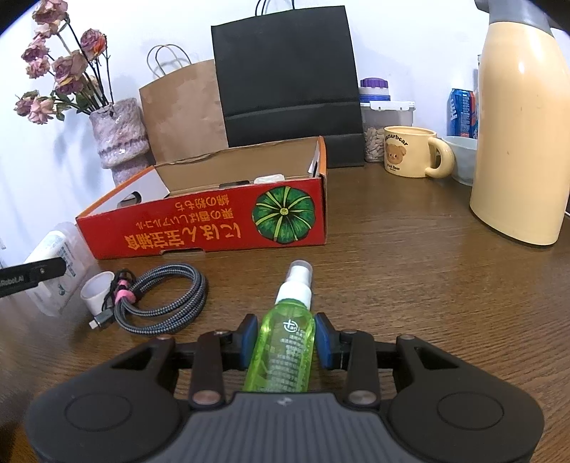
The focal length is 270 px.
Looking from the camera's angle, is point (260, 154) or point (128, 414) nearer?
point (128, 414)

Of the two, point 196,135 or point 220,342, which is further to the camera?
point 196,135

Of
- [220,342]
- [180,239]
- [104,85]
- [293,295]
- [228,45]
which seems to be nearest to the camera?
[220,342]

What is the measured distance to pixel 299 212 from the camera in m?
0.240

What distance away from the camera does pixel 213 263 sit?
262mm

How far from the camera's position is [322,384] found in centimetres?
13.8

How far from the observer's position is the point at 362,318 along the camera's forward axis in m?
0.179

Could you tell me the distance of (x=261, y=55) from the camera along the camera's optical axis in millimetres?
370

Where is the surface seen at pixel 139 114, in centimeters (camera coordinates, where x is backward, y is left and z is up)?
(-49.8, 35.1, 34.3)

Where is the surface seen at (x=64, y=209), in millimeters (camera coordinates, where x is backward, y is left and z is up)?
(-703, 807, 175)

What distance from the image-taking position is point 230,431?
0.044 m

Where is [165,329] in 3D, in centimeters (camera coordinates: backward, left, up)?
(-18.1, 9.2, -5.5)

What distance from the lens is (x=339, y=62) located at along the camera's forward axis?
363mm

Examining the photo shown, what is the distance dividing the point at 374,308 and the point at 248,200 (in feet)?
0.470

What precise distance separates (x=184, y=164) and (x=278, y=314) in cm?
42.4

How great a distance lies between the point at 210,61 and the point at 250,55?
0.120 m

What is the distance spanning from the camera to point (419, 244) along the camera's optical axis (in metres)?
0.238

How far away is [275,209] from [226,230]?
5.6 cm

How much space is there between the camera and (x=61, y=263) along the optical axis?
0.189 meters

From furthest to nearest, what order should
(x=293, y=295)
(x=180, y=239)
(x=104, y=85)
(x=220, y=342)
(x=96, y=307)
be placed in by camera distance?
(x=104, y=85), (x=180, y=239), (x=96, y=307), (x=293, y=295), (x=220, y=342)

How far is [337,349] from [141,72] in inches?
28.49

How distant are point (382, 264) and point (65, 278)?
312mm

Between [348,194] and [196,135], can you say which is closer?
[348,194]
